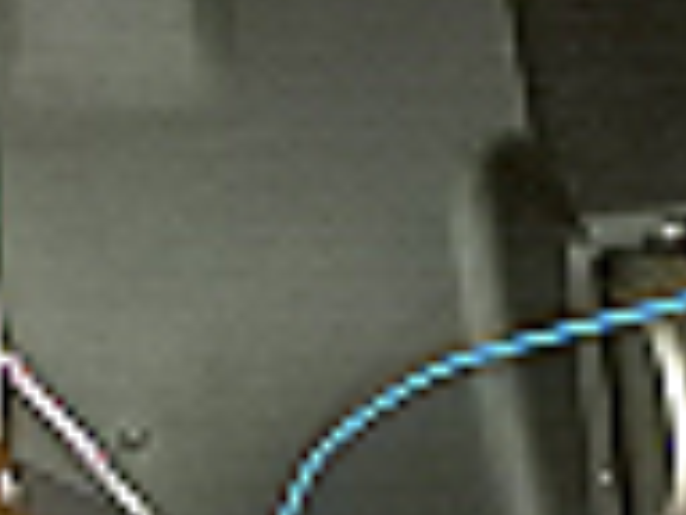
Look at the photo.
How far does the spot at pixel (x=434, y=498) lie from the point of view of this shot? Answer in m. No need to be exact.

Approx. 0.40m

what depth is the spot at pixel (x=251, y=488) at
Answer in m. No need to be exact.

Approx. 0.40m

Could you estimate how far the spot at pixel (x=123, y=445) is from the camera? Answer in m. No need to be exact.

Approx. 0.40m

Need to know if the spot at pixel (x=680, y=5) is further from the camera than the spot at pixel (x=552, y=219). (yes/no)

Yes

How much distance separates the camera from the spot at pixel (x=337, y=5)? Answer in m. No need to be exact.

Approx. 0.43m

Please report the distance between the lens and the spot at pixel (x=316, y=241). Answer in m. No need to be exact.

Approx. 0.42m

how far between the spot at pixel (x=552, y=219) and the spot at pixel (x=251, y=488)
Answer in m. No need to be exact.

Approx. 0.16m

